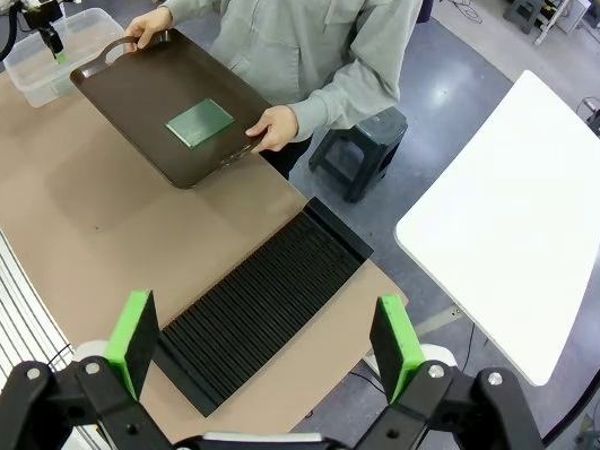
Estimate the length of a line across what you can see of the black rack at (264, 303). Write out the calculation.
Physical size ≈ 17.6 cm
Edges: (231, 272), (291, 337)
Size in pixels = √((291 - 231)² + (337 - 272)²) = 88 px
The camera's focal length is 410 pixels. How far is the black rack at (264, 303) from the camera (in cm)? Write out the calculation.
Distance = focal length · physical size / size in pixels = 410 · 17.6 / 88 = 82.0 cm
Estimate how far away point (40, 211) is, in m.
0.822
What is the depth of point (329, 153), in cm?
198.3
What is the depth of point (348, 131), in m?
1.750
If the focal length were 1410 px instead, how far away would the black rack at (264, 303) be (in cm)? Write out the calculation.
Distance = focal length · physical size / size in pixels = 1410 · 17.6 / 88 = 282.0 cm
